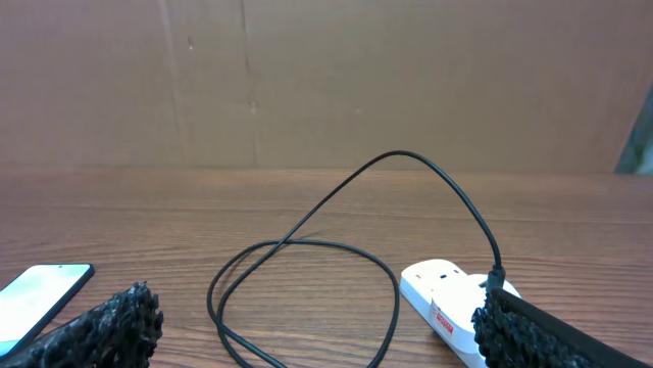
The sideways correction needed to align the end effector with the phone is 30 centimetres left.
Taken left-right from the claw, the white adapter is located 10 centimetres right.
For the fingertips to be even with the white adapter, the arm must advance 14 centimetres.
